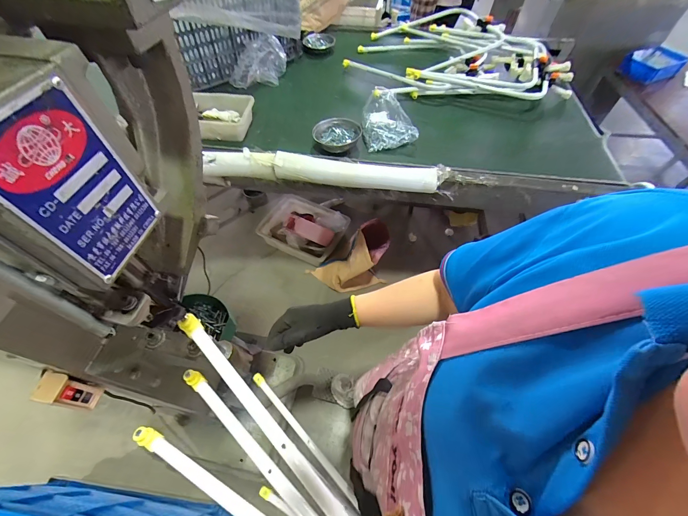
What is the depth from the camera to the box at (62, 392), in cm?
55.0
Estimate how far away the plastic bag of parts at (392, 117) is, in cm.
98.4
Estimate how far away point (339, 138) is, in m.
0.896
